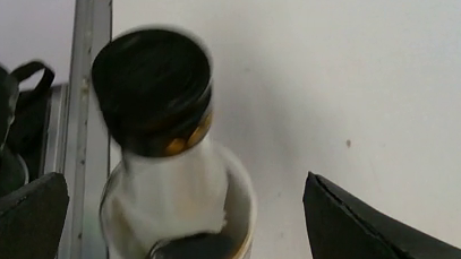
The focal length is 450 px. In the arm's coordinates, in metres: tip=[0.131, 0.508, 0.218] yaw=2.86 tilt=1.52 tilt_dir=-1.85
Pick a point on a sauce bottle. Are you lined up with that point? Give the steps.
Sauce bottle: pixel (171, 219)
Spot straight below the gripper: (184, 184)
Error right in the picture ≈ -0.005 m
Error up in the picture ≈ -0.007 m
Picture right, in the arm's axes = (cos(yaw), sin(yaw)) = (cos(2.86), sin(2.86)) = (-0.961, 0.278)
Picture up, in the arm's axes = (-sin(yaw), cos(yaw)) = (-0.278, -0.961)
Move = error right * picture right + error up * picture up = -0.005 * (-0.961, 0.278) + (-0.007) * (-0.278, -0.961) = (0.007, 0.005) m
Goal = tip + move = (0.131, 0.508) + (0.007, 0.005) = (0.138, 0.513) m
Length of the move = sqrt(0.007^2 + 0.005^2) = 0.009 m
Lined up (within 0.02 m)? 0.009 < 0.02, so yes
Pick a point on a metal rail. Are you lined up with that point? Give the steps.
Metal rail: pixel (91, 27)
Spot straight below the gripper: (184, 184)
Error right in the picture ≈ -0.126 m
Error up in the picture ≈ 0.312 m
Picture right, in the arm's axes = (cos(yaw), sin(yaw)) = (cos(2.86), sin(2.86)) = (-0.961, 0.278)
Picture up, in the arm's axes = (-sin(yaw), cos(yaw)) = (-0.278, -0.961)
Move = error right * picture right + error up * picture up = -0.126 * (-0.961, 0.278) + 0.312 * (-0.278, -0.961) = (0.034, -0.335) m
Goal = tip + move = (0.131, 0.508) + (0.034, -0.335) = (0.165, 0.173) m
Length of the move = sqrt(0.034^2 + (-0.335)^2) = 0.337 m
Lined up (within 0.02 m)? 0.337 >= 0.02, so no
